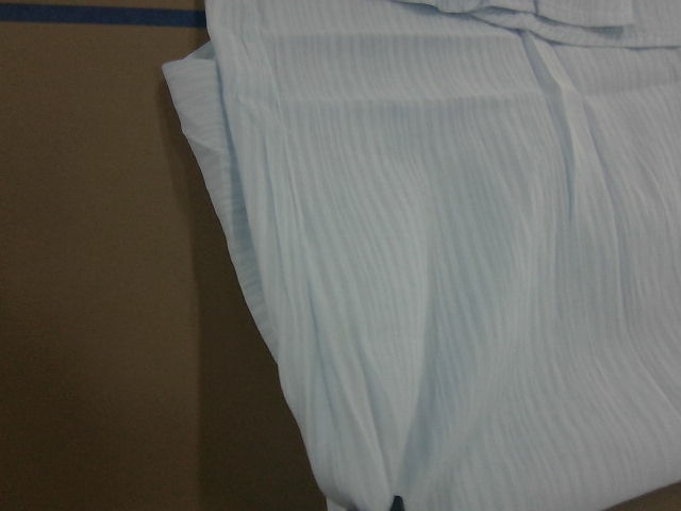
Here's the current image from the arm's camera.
[request] From the camera, how far is the spot at pixel (488, 223) (cm)?
[reply] approx. 23.7 cm
[request] Please report the distance between the lens and the spot at pixel (120, 293). I need it in cm.
[reply] approx. 21.0 cm
[request] Can you tell if the spot at pixel (474, 439) is closer to the camera than the spot at pixel (451, 186)? Yes or no?
[reply] yes
[request] Depth to the spot at pixel (574, 393), please. I need it in cm.
[reply] approx. 22.3 cm
